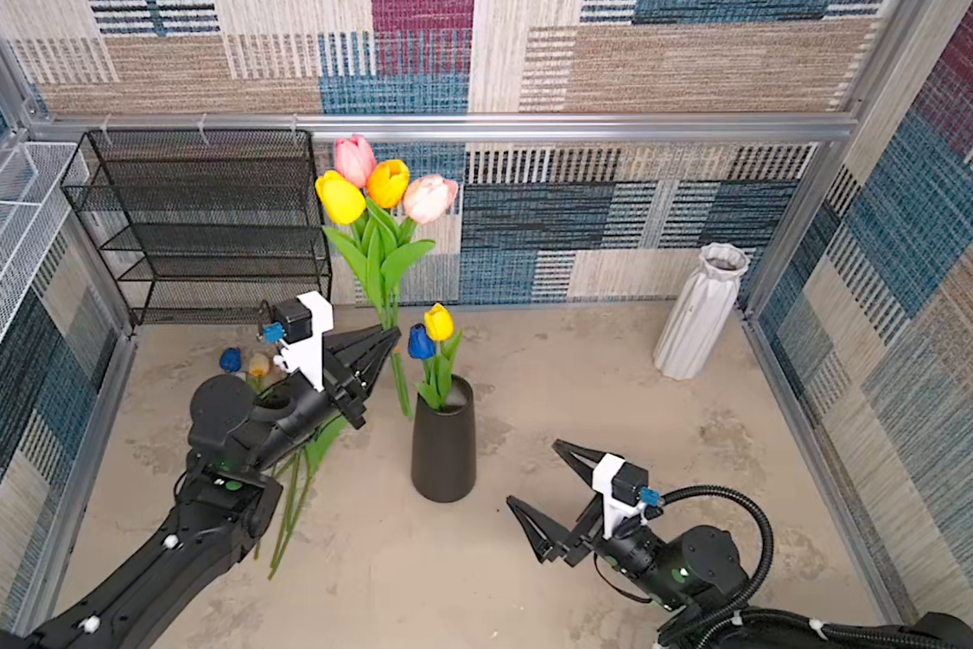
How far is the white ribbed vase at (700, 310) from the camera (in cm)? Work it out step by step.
Endpoints: (673, 377), (726, 244)
Real span: about 23.6 cm
Apparent span = sqrt((726 - 673)^2 + (377 - 244)^2) = 143 px
Focal length: about 660 px
Distance = focal length * real span / apparent span = 660 * 23.6 / 143 = 108.9 cm
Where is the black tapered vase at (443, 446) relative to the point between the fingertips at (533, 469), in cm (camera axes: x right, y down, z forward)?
-9.8, -1.0, 15.4
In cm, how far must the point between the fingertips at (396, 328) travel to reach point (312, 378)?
11.1
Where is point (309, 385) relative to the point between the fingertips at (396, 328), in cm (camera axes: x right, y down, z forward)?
-8.4, 5.9, -4.5
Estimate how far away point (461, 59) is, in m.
0.918
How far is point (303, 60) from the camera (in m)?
0.908
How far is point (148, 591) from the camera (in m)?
0.495
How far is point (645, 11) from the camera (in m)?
0.875
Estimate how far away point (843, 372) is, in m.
1.040
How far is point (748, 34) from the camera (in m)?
0.903
